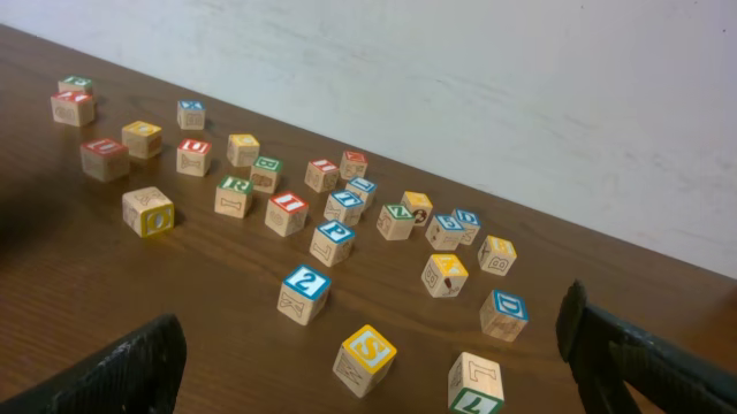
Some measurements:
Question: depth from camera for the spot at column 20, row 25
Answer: 63.9 cm

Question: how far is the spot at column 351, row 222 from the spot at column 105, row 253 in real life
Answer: 23.2 cm

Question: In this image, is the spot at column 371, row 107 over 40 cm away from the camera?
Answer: yes

